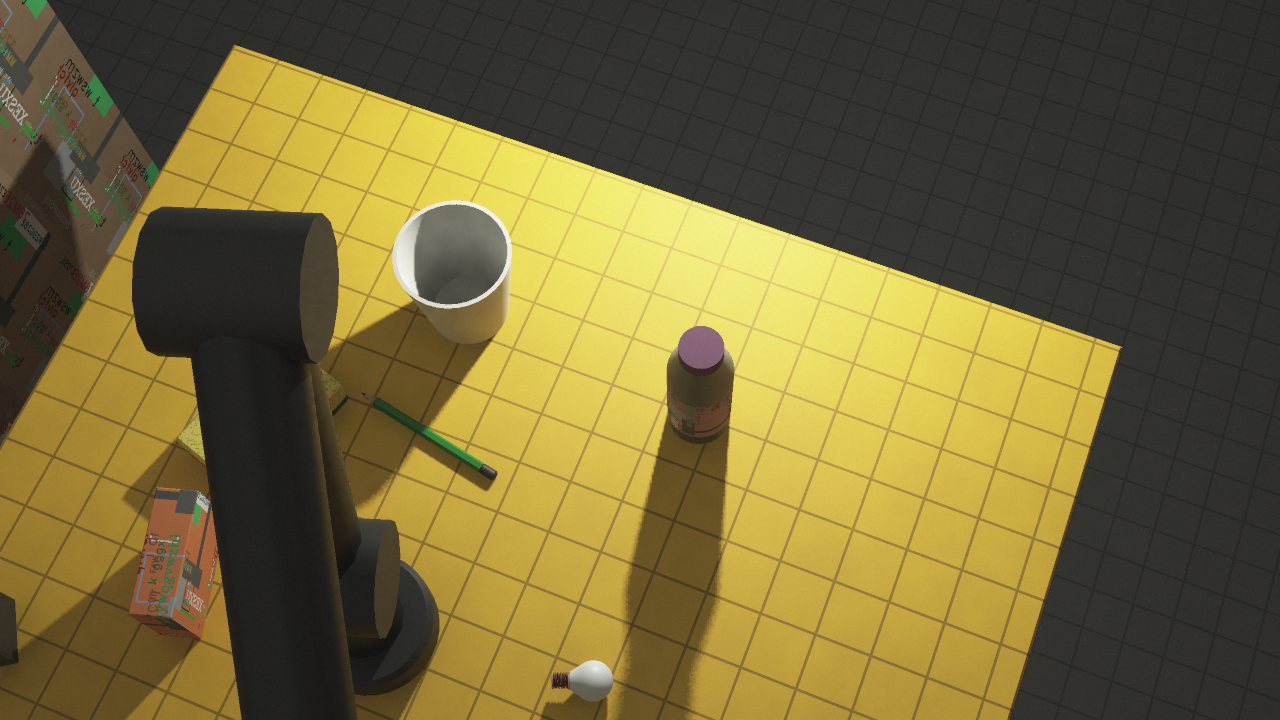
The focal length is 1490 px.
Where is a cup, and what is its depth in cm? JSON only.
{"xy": [456, 268], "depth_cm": 110.9}
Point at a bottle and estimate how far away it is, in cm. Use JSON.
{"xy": [699, 386], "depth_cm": 97.6}
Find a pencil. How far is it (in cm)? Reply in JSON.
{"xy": [432, 437], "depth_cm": 106.8}
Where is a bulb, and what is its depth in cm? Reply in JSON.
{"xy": [586, 680], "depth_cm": 98.2}
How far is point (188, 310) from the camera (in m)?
0.67
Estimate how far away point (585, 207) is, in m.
1.14
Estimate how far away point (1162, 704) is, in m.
1.65
